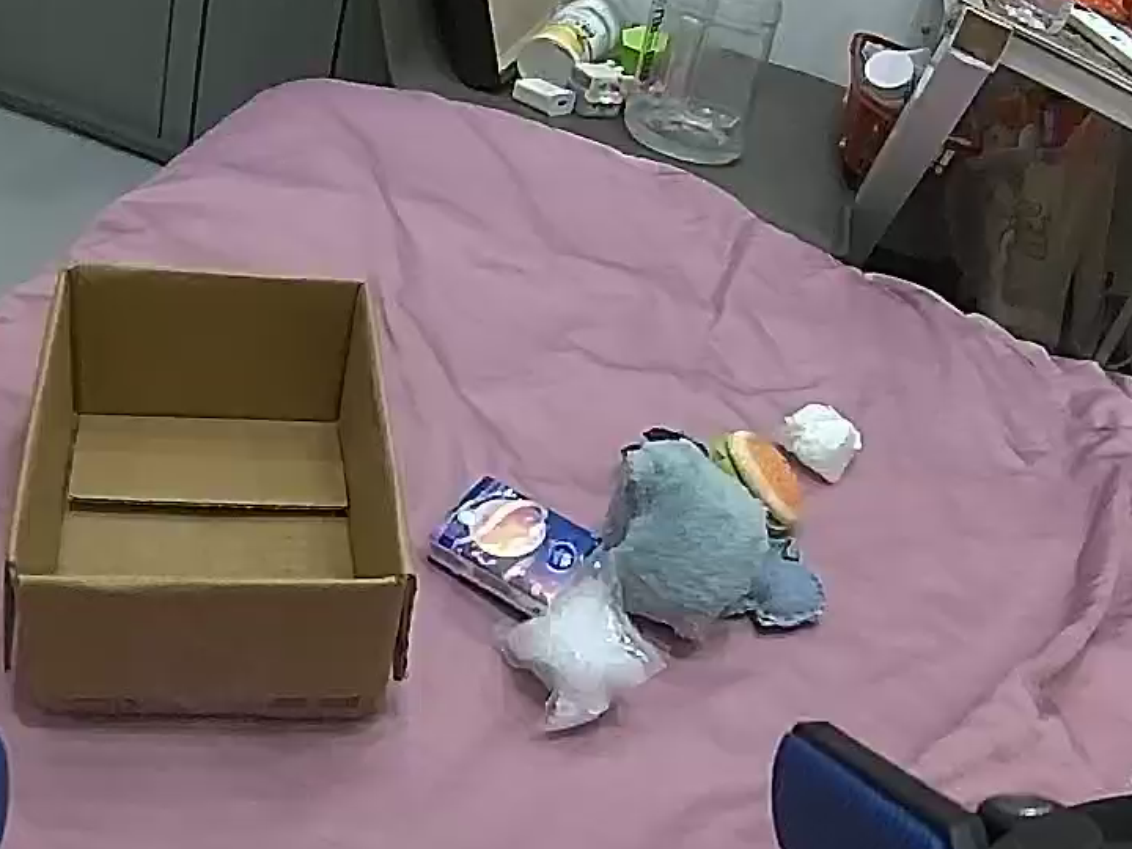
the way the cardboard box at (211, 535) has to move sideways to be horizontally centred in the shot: right.
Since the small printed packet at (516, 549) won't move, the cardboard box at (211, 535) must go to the right in the image to meet it.
